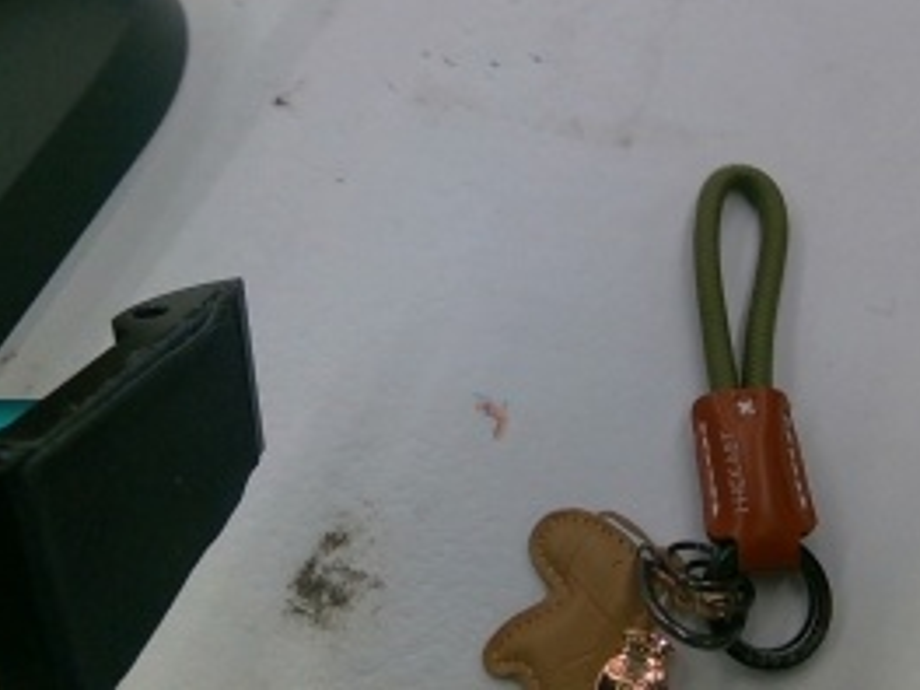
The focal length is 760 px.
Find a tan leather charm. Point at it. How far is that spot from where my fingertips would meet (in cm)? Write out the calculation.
Where the fingertips would meet: pixel (607, 320), depth ≈ 11.4 cm
Tan leather charm: pixel (750, 467), depth ≈ 16.5 cm
Ahead = object depth − fingertip depth = 16.5 − 11.4 = 5.1 cm
Right of the fingertips ≈ 3.6 cm
Down from the fingertips ≈ 3.5 cm
Distance = √(ahead² + right² + down²) = √(5.1² + 3.6² + 3.5²) = 7.2 cm
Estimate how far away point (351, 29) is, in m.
0.271
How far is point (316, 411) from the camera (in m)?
0.204
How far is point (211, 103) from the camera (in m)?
0.264
